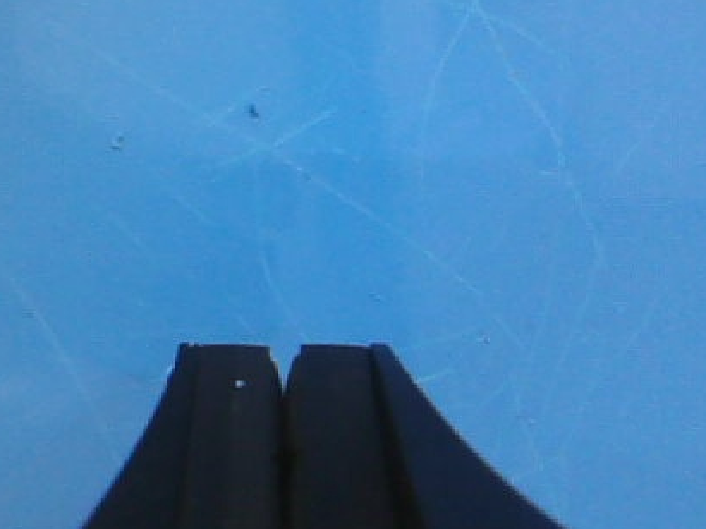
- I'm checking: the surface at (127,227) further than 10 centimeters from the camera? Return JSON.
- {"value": true}
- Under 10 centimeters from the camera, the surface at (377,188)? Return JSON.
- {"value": false}
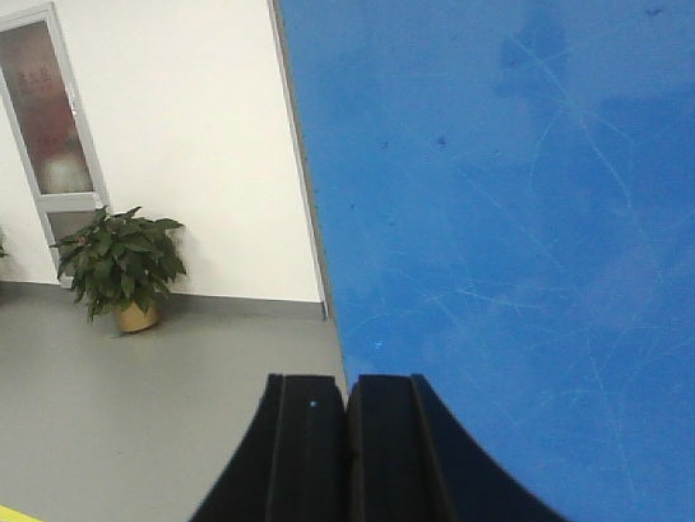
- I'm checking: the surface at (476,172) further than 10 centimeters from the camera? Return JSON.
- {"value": true}
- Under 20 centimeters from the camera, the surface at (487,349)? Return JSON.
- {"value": false}
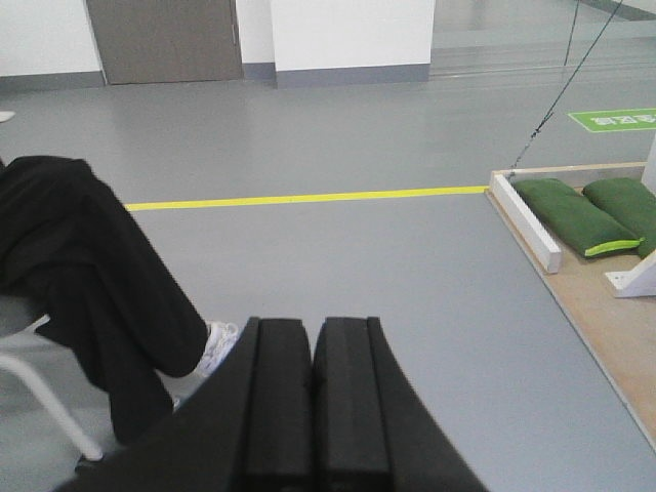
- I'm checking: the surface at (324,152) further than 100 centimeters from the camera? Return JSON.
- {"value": true}
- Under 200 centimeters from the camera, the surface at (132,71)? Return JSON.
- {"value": false}
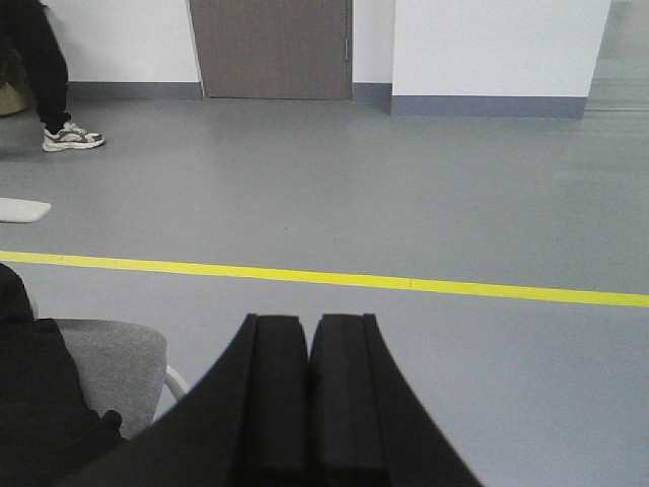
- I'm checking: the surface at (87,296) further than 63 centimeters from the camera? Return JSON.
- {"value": true}
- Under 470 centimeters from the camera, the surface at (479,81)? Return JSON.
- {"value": true}
